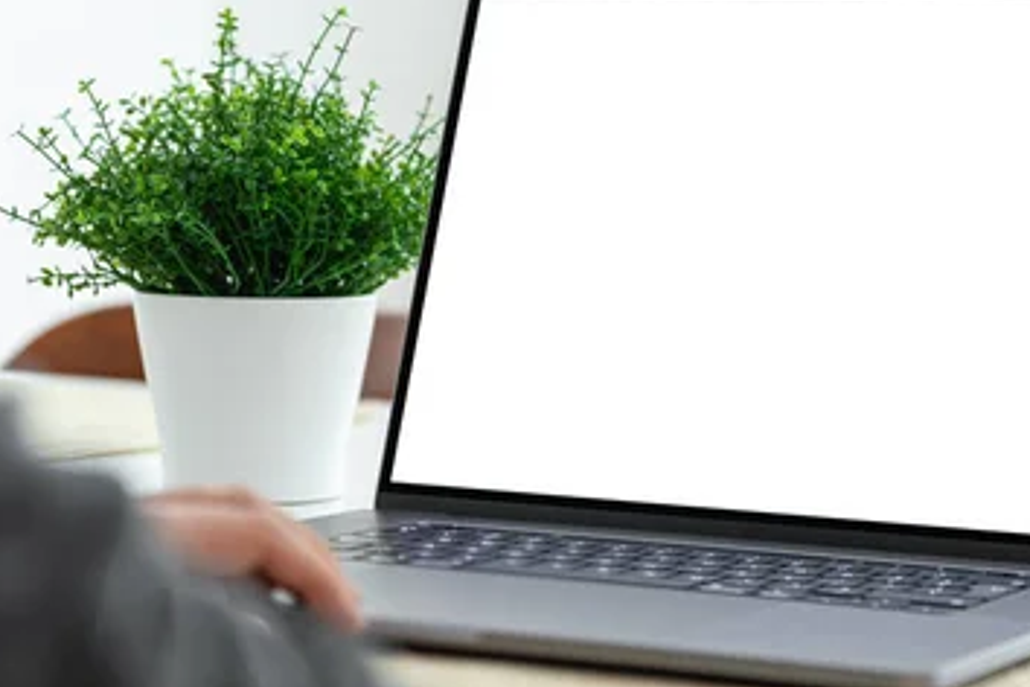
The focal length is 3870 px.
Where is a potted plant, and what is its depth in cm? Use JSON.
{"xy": [240, 248], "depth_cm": 181.9}
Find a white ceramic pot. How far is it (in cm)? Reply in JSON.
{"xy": [257, 388], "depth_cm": 180.4}
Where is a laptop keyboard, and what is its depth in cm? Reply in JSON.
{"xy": [685, 569], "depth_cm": 161.4}
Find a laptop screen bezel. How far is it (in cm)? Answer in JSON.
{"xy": [833, 525], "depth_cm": 169.4}
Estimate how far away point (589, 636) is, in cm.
146.3
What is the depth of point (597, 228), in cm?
179.2
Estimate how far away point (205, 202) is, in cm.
181.6
